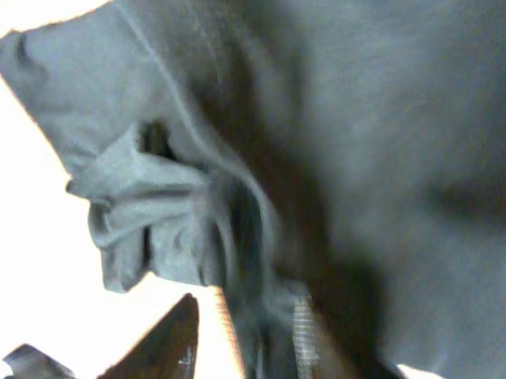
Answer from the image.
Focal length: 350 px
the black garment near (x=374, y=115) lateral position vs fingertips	right: 5.8cm
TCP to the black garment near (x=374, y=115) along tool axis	8.9cm
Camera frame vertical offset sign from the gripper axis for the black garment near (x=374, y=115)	up
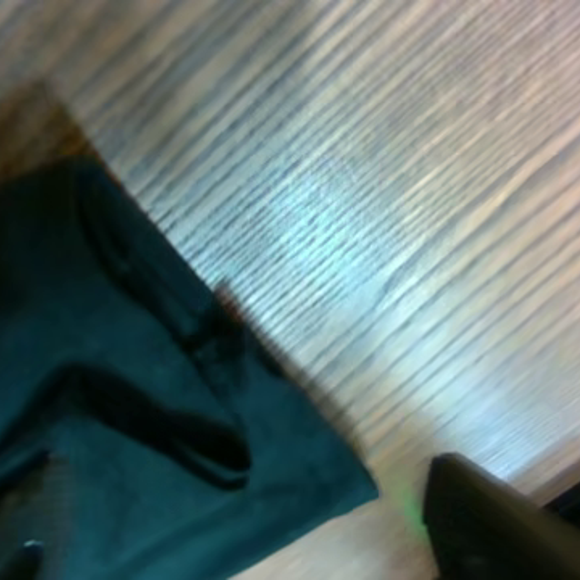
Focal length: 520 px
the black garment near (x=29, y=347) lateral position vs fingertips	left: 5.9cm
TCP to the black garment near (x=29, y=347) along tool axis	5.0cm
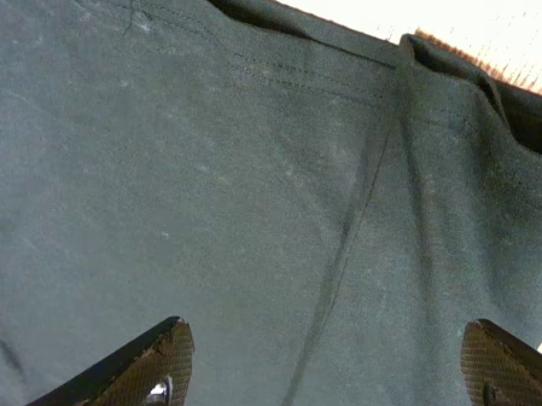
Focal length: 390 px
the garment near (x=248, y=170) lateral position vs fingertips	left: 3.9cm
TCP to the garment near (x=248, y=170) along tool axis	10.7cm
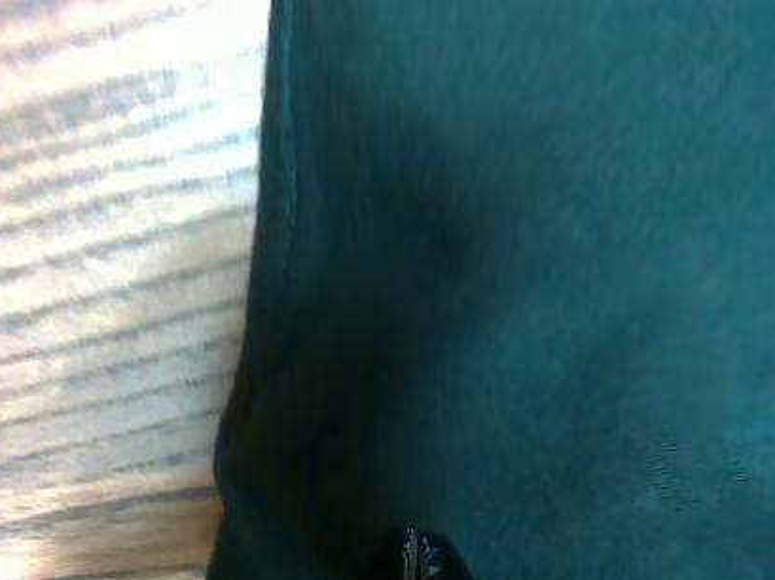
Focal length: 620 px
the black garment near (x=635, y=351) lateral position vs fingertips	right: 4.2cm
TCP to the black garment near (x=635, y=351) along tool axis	3.5cm
